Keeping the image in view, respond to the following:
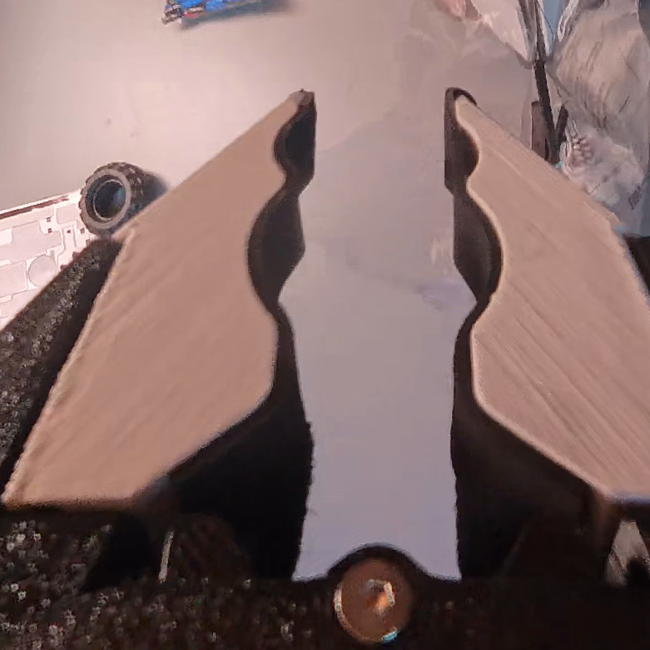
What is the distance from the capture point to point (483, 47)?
14.77 inches

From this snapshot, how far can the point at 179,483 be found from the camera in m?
0.071

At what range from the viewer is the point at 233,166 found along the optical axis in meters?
0.110

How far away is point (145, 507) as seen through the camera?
70 millimetres

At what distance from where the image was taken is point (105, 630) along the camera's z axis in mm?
59

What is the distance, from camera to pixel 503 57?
39.7cm

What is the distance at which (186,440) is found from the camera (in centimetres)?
7.4

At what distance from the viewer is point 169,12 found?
0.470 m
